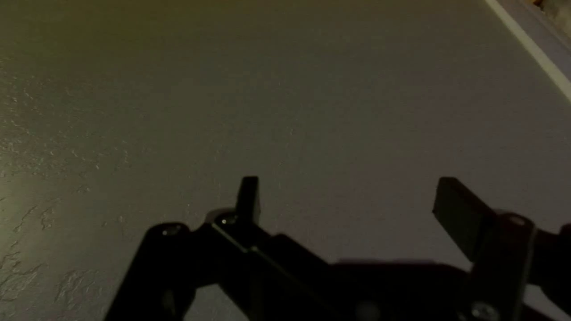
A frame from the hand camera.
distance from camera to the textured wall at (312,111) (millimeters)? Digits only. 418
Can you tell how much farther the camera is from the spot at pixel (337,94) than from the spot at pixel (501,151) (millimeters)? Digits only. 98
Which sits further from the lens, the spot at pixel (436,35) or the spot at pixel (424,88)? spot at pixel (436,35)
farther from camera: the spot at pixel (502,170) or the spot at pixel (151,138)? spot at pixel (151,138)
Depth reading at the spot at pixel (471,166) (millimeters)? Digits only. 332
